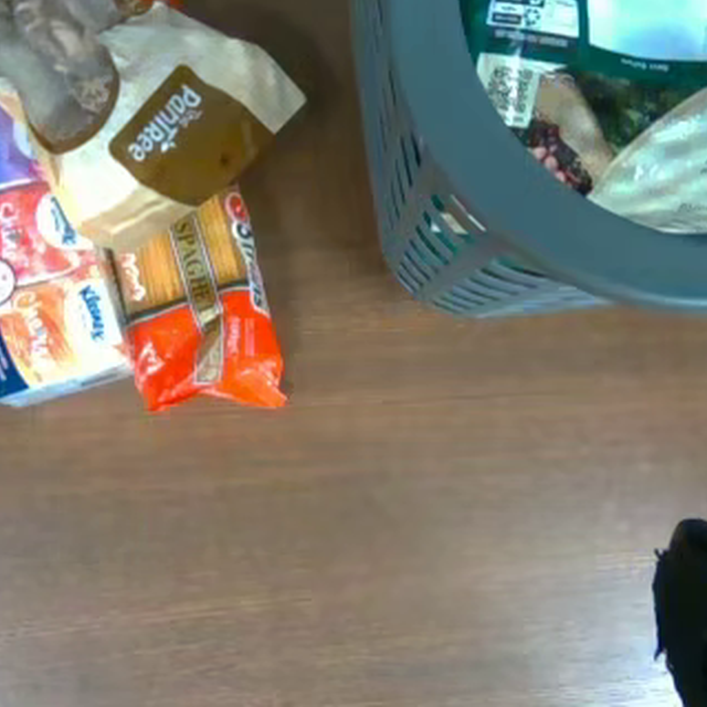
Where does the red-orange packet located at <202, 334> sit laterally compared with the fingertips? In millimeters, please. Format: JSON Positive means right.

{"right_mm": -60}

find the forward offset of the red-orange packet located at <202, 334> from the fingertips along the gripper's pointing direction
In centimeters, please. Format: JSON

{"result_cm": 26.8}

